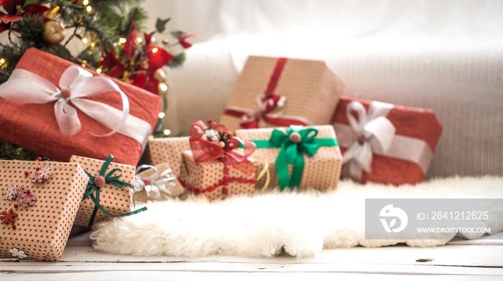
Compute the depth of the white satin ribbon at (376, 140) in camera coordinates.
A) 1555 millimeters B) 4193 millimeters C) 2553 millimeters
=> A)
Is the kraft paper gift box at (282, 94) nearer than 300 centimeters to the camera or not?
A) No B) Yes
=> B)
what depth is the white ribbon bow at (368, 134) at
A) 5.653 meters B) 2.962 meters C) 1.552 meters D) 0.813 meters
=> C)
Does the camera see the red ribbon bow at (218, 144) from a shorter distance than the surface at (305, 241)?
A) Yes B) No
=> B)
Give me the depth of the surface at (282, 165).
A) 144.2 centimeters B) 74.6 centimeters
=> A)
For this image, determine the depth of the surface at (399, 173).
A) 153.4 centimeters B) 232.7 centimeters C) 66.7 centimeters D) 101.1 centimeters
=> A)
